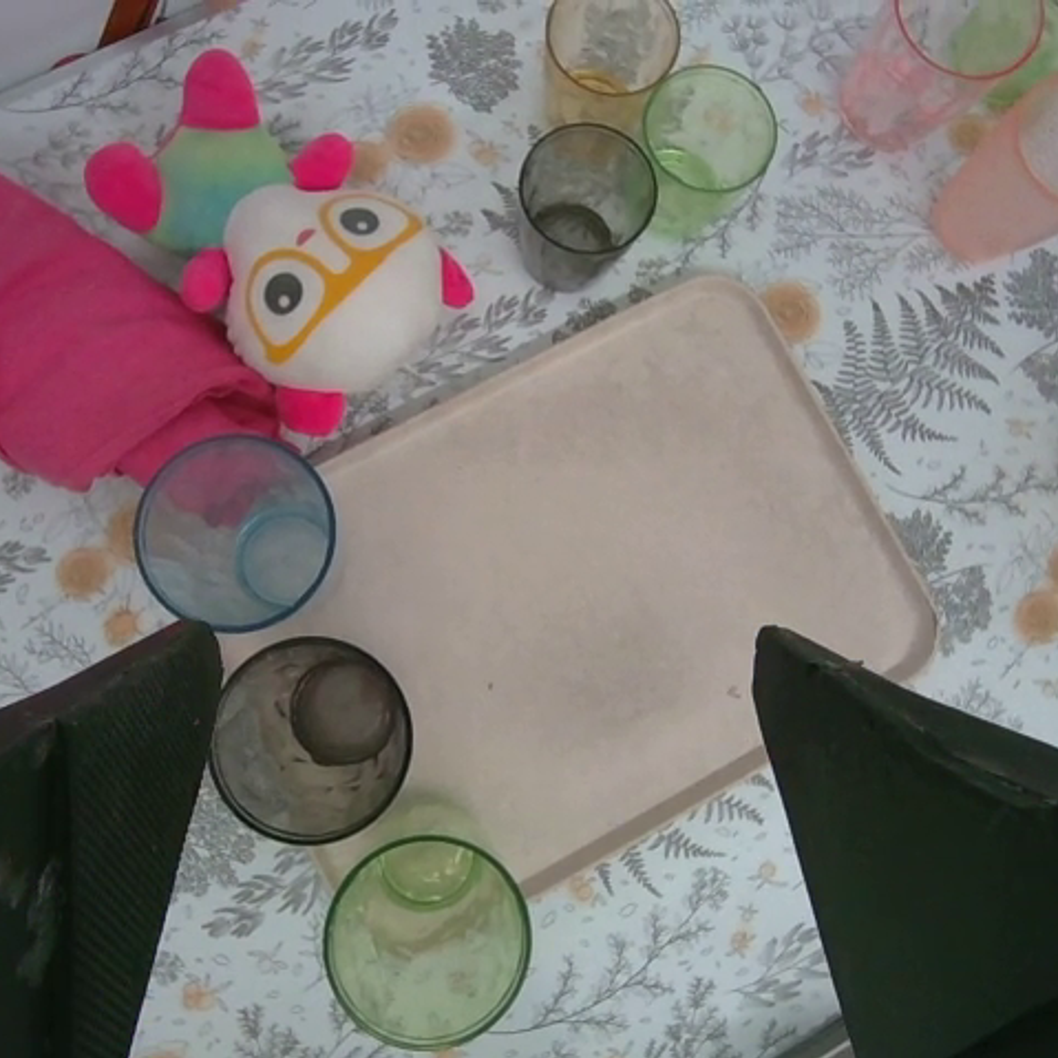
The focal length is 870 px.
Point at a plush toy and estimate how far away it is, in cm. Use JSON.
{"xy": [334, 281], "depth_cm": 43.3}
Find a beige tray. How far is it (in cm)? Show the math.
Position in the image: (575, 542)
Edges: (447, 402), (683, 810)
Apparent span = sqrt((683 - 447)^2 + (810 - 402)^2) = 471 px
True span: about 27.1 cm
Depth = focal length * true span / apparent span = 870 * 27.1 / 471 = 50.1 cm
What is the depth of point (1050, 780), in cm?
7.9
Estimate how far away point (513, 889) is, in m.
0.351
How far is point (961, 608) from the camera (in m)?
0.517
